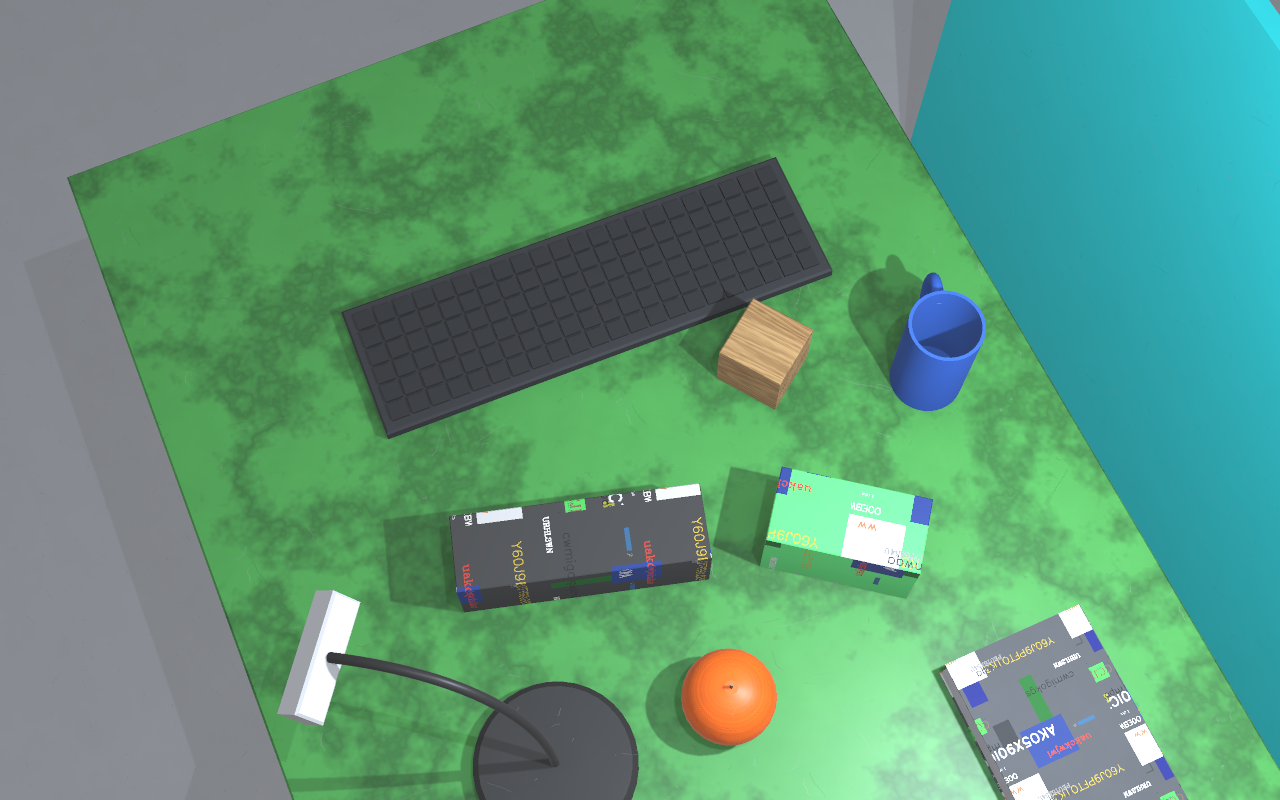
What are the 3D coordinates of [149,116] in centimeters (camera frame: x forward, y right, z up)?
(242.8, -72.7, 42.0)

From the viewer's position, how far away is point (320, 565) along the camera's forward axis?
1419mm

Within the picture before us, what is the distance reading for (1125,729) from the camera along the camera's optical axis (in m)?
1.33

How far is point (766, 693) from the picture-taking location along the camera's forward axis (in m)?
1.31

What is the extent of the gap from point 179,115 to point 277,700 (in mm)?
1307

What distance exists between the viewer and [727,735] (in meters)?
1.31

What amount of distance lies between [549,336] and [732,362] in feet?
0.56

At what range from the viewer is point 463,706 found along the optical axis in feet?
4.50

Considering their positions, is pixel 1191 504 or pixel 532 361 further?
pixel 1191 504

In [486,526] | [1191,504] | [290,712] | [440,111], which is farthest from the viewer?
[1191,504]

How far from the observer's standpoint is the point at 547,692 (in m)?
1.36

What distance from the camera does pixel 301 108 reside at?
159.2cm

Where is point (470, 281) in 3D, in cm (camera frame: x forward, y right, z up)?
(150.3, -15.5, 10.9)

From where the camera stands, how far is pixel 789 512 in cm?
135.5

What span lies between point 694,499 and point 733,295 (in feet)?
0.73

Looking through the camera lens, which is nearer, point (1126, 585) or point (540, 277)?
point (1126, 585)

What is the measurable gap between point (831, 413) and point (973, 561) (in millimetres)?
181

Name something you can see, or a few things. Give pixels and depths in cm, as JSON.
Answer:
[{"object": "cube", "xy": [764, 353], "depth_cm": 142.8}, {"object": "box", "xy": [580, 547], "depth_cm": 135.7}]
